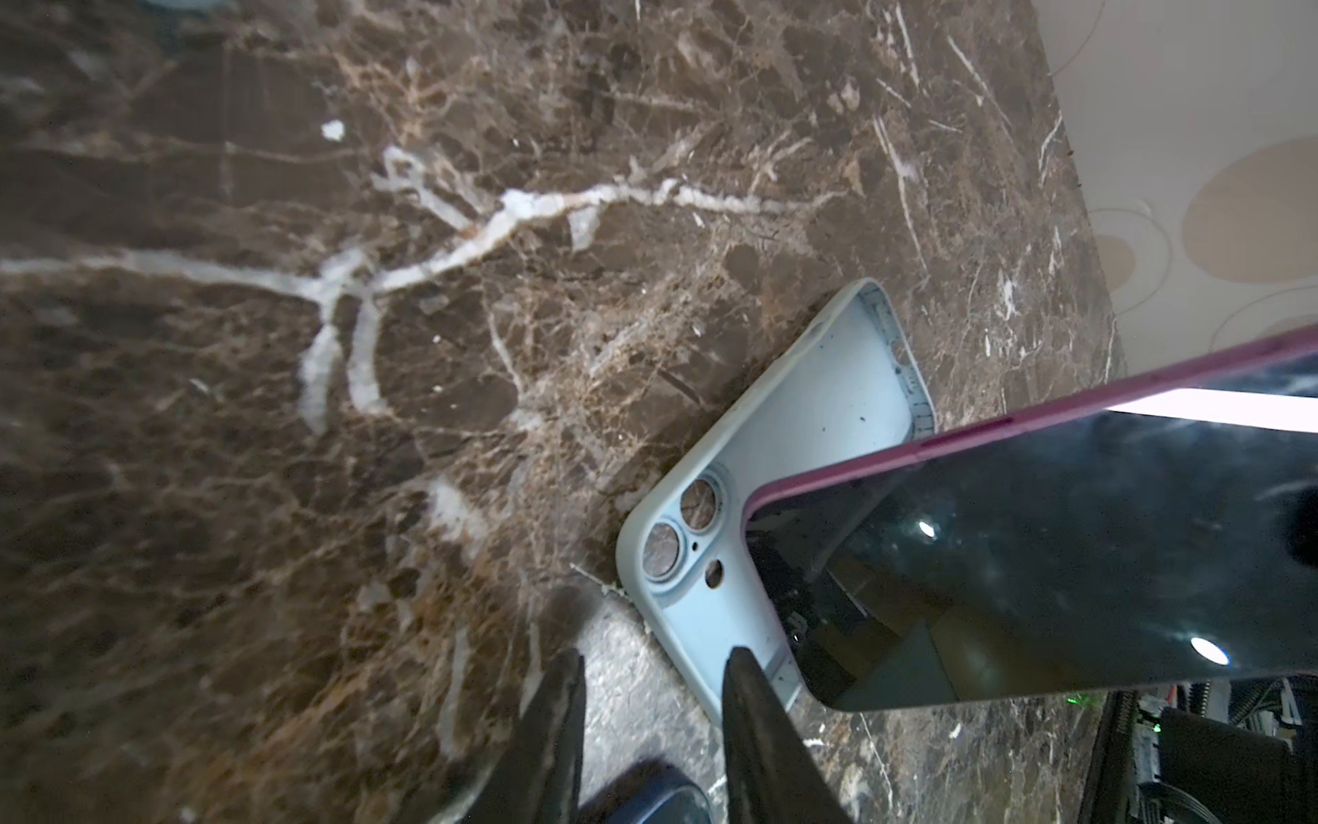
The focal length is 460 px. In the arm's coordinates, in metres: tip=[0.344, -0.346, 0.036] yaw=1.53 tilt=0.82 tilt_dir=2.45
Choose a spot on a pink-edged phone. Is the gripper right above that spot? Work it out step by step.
Pink-edged phone: pixel (1087, 542)
Spot straight below the gripper: (594, 644)
Offset right in the image ≈ 0.076 m
Offset up in the image ≈ 0.025 m
Image right, in the arm's axes = (cos(yaw), sin(yaw)) = (cos(1.53), sin(1.53)) = (0.041, 0.999)
Image up, in the arm's axes = (-sin(yaw), cos(yaw)) = (-0.999, 0.041)
Move = offset right × image right + offset up × image up = 0.076 × (0.041, 0.999) + 0.025 × (-0.999, 0.041) = (-0.022, 0.077) m
Goal = tip + move = (0.344, -0.346) + (-0.022, 0.077) = (0.322, -0.269) m
Distance to move = √((-0.022)² + 0.077²) = 0.080 m
Lined up (within 0.02 m)? 0.080 ≥ 0.02, so no
